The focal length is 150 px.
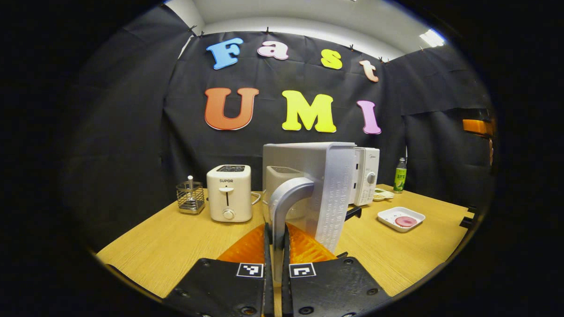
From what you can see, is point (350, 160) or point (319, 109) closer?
point (350, 160)

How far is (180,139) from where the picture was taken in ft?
2.288

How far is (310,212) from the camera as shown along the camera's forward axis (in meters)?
0.126

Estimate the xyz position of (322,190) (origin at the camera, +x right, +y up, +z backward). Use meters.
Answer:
(0.033, -0.029, -0.114)

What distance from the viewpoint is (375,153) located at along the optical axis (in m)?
0.466

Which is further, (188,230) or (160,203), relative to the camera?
(160,203)

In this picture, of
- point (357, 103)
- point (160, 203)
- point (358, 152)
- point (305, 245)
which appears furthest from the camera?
point (357, 103)

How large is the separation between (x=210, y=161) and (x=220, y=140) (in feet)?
0.475

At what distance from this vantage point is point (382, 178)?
0.973m

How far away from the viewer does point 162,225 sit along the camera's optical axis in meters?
0.267

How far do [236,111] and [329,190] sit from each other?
2.651 feet

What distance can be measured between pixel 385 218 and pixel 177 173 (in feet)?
3.277

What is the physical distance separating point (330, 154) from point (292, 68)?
40.61 inches

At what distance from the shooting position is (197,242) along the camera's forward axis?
0.240m

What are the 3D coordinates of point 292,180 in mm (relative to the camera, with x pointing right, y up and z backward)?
(9, -22, -129)

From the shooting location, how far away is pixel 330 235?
125 mm

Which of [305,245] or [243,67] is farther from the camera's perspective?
[243,67]

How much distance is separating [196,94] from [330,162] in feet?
3.045

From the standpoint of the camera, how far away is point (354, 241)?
0.270 meters

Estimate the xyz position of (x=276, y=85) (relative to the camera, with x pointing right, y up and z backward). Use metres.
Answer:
(-0.032, 0.525, -0.839)

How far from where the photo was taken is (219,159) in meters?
0.767

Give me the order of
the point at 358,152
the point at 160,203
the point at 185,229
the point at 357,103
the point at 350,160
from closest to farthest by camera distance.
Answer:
1. the point at 350,160
2. the point at 185,229
3. the point at 358,152
4. the point at 160,203
5. the point at 357,103

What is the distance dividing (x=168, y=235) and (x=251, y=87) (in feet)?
2.993
